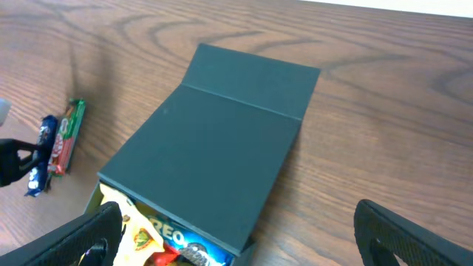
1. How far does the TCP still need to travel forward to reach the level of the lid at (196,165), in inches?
7.0 in
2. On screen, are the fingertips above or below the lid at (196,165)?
below
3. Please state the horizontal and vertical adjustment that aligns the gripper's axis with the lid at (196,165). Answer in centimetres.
left 4.7 cm / down 8.7 cm
